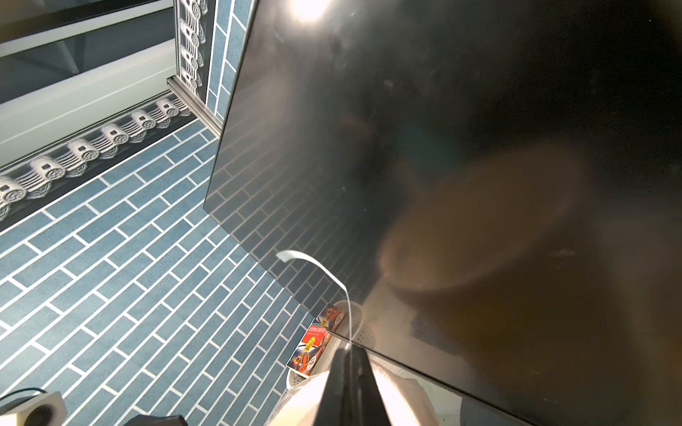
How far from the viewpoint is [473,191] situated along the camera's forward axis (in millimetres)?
95

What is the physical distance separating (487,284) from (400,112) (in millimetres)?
96

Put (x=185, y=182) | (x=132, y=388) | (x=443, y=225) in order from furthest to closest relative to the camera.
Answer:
1. (x=185, y=182)
2. (x=132, y=388)
3. (x=443, y=225)

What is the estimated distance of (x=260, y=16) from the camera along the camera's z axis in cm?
10.0

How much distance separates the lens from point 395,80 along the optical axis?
0.084m

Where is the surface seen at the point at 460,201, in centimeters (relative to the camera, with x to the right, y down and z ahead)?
(5.0, -0.7, 10.2)

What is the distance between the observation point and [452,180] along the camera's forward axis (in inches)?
3.82

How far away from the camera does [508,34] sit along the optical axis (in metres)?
0.061

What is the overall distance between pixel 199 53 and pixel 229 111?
2.174 ft

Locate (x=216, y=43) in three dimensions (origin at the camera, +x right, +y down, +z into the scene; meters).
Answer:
(-0.310, -0.399, 0.582)

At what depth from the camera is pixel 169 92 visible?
742 millimetres

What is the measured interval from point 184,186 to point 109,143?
0.646 ft

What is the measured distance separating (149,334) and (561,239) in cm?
82.5

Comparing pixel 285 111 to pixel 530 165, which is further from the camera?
pixel 285 111

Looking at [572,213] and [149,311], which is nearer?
[572,213]

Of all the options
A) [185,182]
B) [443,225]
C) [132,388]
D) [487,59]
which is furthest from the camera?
[185,182]

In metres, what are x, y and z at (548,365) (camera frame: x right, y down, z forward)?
(0.123, 0.082, 0.143)

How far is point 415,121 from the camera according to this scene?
0.089 meters

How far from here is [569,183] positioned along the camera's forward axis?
0.074m

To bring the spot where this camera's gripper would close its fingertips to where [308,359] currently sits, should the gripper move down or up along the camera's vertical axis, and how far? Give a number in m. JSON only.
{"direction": "down", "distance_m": 0.306}

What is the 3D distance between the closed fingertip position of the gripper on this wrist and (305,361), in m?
0.652

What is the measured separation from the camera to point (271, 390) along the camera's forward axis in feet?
2.426

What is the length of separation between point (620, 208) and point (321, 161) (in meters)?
0.120

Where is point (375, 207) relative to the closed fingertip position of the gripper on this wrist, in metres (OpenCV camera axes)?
(0.018, -0.057, 0.043)

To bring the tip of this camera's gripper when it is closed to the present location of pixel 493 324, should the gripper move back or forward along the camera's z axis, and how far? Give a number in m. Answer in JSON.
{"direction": "forward", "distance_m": 0.053}

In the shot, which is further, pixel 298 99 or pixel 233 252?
pixel 233 252

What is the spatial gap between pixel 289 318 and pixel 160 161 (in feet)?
1.964
